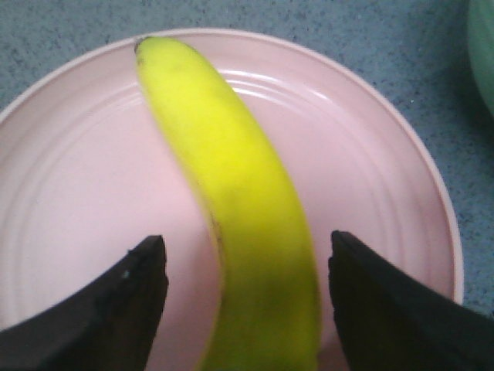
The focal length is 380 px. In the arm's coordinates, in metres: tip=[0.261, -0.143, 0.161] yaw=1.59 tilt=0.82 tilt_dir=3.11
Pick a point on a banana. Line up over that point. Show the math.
Banana: at (231, 200)
Spot straight below the gripper: (243, 283)
Gap right in the image: about -0.005 m
Gap up in the image: about 0.028 m
Image right, in the arm's axes = (cos(yaw), sin(yaw)) = (cos(1.59), sin(1.59)) = (-0.019, 1.000)
Image up, in the arm's axes = (-sin(yaw), cos(yaw)) = (-1.000, -0.019)
Move = gap right * image right + gap up * image up = -0.005 * (-0.019, 1.000) + 0.028 * (-1.000, -0.019) = (-0.028, -0.006) m
New position = tip + move = (0.261, -0.143) + (-0.028, -0.006) = (0.233, -0.149) m
Distance to move = sqrt((-0.028)^2 + (-0.006)^2) = 0.029 m
Lined up before the move (within 0.02 m)? 0.029 >= 0.02, so no
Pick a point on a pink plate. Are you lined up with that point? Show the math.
Pink plate: at (371, 154)
Spot straight below the gripper: (243, 283)
Gap right in the image: about 0.064 m
Gap up in the image: about 0.069 m
Image right, in the arm's axes = (cos(yaw), sin(yaw)) = (cos(1.59), sin(1.59)) = (-0.019, 1.000)
Image up, in the arm's axes = (-sin(yaw), cos(yaw)) = (-1.000, -0.019)
Move = gap right * image right + gap up * image up = 0.064 * (-0.019, 1.000) + 0.069 * (-1.000, -0.019) = (-0.070, 0.063) m
New position = tip + move = (0.261, -0.143) + (-0.070, 0.063) = (0.191, -0.080) m
Distance to move = sqrt((-0.070)^2 + 0.063^2) = 0.094 m
Lined up (within 0.02 m)? 0.094 >= 0.02, so no
